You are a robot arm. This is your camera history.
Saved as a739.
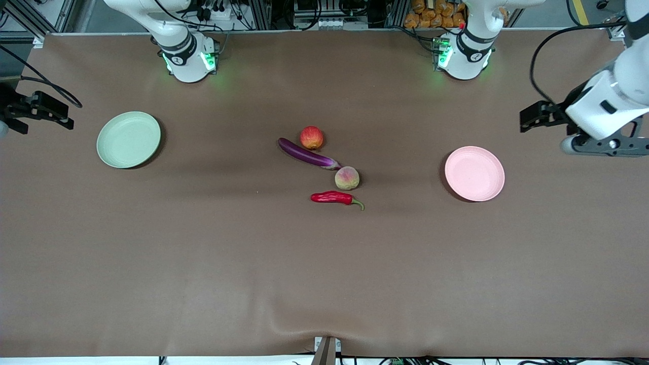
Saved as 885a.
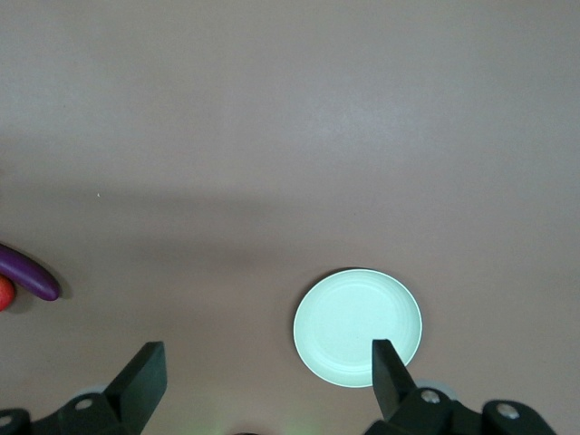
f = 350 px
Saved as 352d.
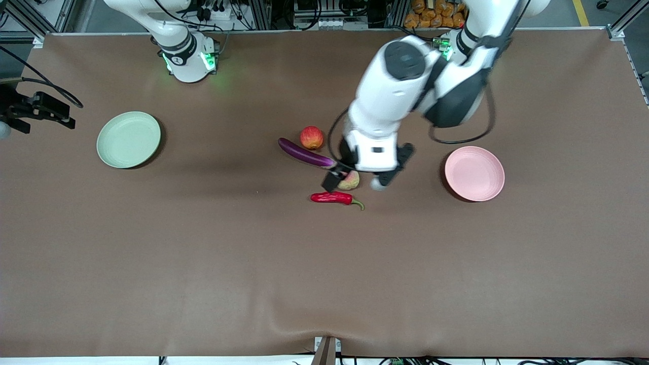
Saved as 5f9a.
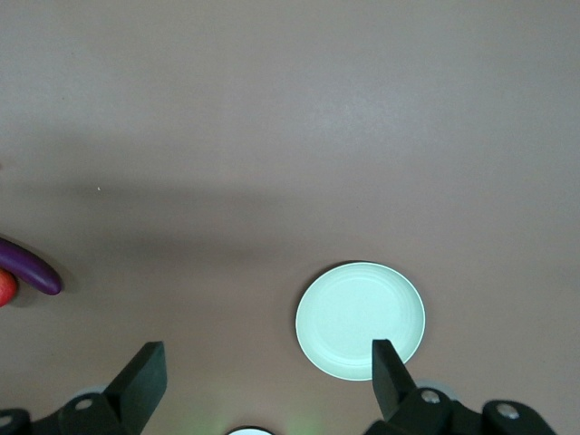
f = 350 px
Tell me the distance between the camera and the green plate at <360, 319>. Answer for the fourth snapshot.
0.628 m
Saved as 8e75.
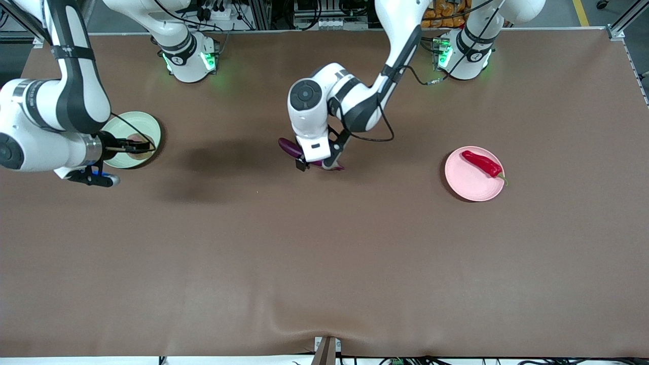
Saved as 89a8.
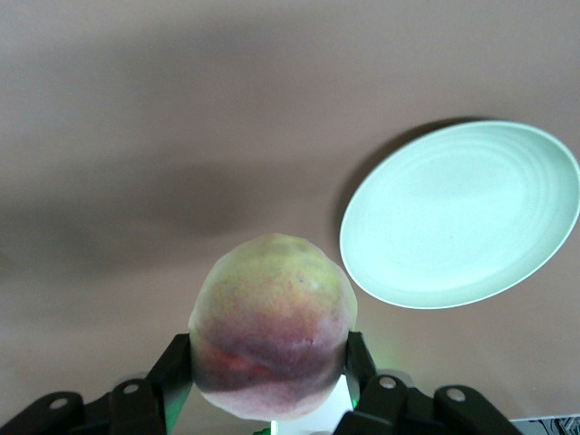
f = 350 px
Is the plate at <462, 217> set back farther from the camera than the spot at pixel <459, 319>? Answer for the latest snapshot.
no
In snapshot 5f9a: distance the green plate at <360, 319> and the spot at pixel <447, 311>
0.157 m
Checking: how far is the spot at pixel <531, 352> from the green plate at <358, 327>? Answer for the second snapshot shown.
0.326 m
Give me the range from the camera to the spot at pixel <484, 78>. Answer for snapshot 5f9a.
0.546 m
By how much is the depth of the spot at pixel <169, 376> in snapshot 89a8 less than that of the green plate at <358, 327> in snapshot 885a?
0.508 m
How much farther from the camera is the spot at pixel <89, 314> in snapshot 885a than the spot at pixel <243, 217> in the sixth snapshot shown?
0.281 m
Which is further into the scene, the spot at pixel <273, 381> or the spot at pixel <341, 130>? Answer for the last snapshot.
the spot at pixel <341, 130>
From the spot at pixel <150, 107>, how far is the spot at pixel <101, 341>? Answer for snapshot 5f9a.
0.442 m
